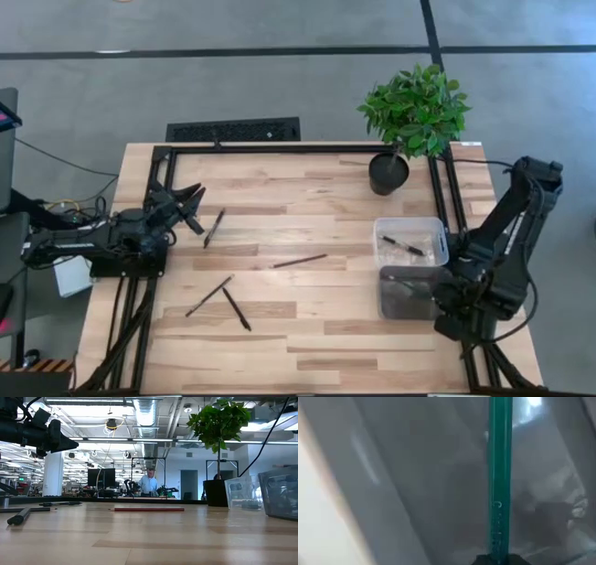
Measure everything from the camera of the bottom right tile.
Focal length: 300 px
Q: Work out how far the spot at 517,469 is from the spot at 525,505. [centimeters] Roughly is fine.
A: 2 centimeters
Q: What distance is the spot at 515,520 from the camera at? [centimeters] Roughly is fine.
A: 17 centimeters
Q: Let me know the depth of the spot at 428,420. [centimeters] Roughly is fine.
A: 18 centimeters
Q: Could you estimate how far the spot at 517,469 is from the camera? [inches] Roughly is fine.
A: 7 inches
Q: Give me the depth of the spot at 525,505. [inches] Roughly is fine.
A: 7 inches
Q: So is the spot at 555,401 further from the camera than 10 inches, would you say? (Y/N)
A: N
